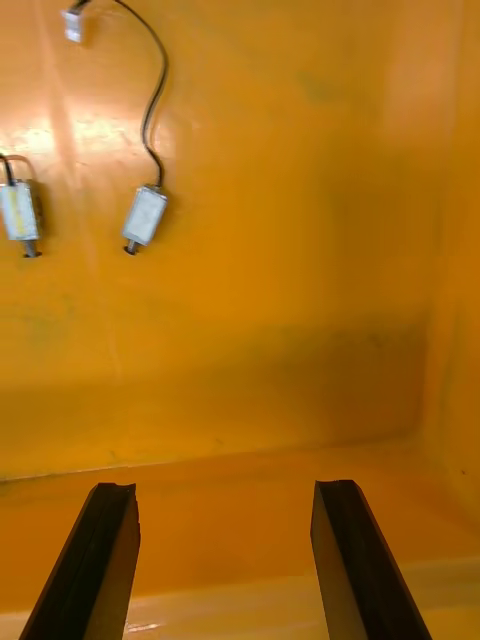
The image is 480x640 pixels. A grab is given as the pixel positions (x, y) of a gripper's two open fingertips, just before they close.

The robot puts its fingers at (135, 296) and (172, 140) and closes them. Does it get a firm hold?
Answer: Yes

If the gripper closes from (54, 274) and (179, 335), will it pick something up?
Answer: No

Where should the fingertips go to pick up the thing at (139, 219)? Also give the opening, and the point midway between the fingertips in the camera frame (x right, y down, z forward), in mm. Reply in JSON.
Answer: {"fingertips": [[104, 203], [183, 238]], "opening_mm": 34, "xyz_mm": [-34, -36, 158]}

